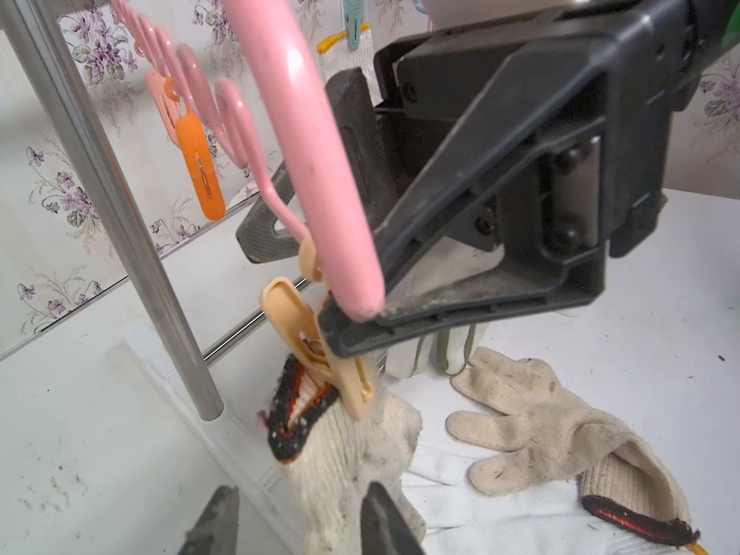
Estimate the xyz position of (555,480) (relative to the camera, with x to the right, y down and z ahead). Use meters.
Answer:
(0.142, 0.152, 0.332)

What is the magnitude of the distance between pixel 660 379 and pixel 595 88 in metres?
0.41

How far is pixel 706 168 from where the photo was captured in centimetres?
71.5

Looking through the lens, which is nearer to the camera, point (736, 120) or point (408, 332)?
point (408, 332)

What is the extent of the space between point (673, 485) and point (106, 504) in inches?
17.65

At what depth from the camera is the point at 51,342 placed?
1.511 feet

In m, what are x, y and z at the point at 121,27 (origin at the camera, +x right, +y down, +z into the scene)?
(-0.365, -0.345, 0.509)

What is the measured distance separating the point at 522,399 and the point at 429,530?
0.15 meters

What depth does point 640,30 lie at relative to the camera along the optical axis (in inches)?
3.88

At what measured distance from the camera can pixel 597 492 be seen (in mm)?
316

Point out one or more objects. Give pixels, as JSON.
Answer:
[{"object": "beige peg", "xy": [311, 344]}, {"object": "tilted pink hanger", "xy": [297, 98]}]

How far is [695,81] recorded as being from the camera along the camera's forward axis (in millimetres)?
131

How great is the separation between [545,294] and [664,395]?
372mm

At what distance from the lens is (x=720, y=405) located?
15.63 inches

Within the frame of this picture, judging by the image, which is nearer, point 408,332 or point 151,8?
point 408,332

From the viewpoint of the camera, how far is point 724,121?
676 millimetres

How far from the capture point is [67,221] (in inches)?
19.94

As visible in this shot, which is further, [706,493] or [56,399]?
[56,399]
